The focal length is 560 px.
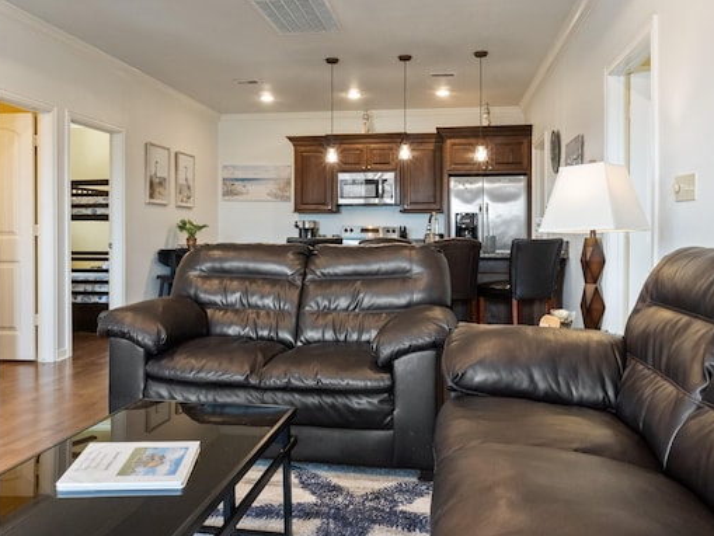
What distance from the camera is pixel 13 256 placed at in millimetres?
4711

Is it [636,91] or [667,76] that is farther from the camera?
[636,91]

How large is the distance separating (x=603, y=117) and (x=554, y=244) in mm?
879

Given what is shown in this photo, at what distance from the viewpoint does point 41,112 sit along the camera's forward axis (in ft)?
15.2

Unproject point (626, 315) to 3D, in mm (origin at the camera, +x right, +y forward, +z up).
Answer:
(1710, 3628, -299)

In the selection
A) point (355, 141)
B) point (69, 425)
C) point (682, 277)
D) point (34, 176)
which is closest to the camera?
point (682, 277)

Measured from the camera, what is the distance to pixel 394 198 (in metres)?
7.37

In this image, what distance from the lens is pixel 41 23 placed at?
4464 mm

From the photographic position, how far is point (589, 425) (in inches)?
60.9

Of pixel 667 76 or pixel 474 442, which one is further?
pixel 667 76

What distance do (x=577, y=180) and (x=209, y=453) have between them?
6.14ft

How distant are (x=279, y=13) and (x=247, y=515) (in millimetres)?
3718

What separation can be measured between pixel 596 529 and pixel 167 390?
1978 millimetres

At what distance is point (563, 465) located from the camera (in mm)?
1210

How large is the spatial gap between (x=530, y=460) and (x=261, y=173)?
729cm

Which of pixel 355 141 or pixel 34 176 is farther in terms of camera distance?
pixel 355 141

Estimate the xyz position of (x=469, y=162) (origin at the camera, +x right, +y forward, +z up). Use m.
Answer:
(1.37, 6.98, 1.30)

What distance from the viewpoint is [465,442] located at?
1414mm

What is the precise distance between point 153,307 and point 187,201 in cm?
478

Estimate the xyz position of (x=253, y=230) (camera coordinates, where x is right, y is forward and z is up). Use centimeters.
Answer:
(-150, 814, 54)

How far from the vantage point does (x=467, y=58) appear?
18.2 feet

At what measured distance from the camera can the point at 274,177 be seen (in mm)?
8047

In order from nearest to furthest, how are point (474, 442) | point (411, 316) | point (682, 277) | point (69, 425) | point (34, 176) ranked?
1. point (474, 442)
2. point (682, 277)
3. point (411, 316)
4. point (69, 425)
5. point (34, 176)
